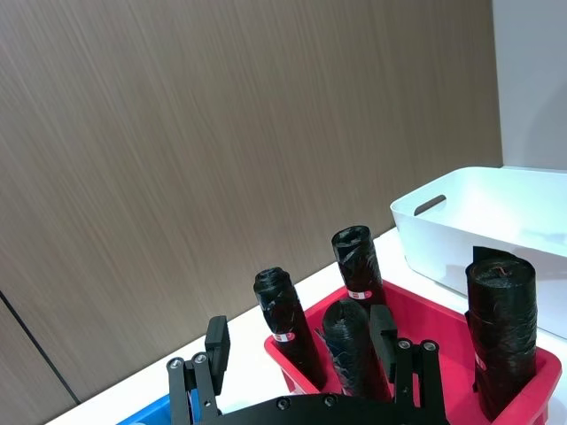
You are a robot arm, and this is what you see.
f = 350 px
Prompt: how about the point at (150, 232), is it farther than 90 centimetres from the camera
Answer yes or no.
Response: no

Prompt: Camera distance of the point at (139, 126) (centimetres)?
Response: 48.2 centimetres

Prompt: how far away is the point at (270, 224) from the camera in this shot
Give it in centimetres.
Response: 60.3 centimetres

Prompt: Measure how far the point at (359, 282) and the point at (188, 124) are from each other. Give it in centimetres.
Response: 32.7 centimetres

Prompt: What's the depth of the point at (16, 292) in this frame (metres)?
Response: 0.452 metres

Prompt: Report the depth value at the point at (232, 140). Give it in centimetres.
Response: 54.5 centimetres

